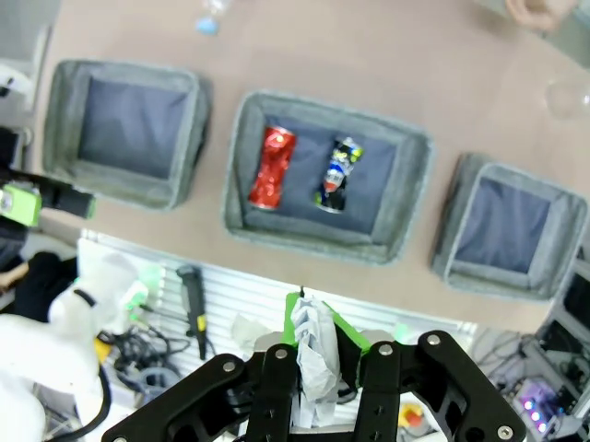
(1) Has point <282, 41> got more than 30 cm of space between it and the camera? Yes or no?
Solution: Yes
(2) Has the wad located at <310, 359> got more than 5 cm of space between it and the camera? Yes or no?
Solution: Yes
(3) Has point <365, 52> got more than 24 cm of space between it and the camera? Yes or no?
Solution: Yes
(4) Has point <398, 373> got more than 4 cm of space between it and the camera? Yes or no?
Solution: Yes
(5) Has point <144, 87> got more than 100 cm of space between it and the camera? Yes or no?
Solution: No
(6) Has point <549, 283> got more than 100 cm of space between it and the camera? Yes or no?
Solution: No
